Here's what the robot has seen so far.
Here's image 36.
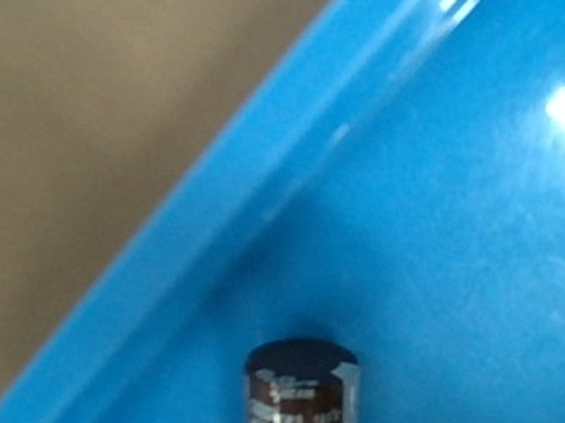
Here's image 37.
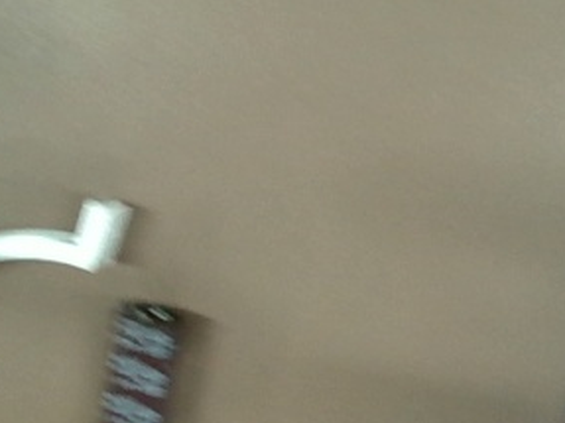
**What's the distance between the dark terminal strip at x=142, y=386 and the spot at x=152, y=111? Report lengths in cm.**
10.7 centimetres

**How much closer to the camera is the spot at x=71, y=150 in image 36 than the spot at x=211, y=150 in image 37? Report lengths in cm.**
10.3 centimetres

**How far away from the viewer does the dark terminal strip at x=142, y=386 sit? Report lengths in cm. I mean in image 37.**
29.2 centimetres

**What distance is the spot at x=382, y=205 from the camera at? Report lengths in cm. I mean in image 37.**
30.2 centimetres

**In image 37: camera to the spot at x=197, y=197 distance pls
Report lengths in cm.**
30.7 centimetres

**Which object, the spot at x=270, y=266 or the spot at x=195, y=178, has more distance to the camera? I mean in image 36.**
The spot at x=270, y=266

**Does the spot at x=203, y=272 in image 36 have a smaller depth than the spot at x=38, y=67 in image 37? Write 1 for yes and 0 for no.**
1

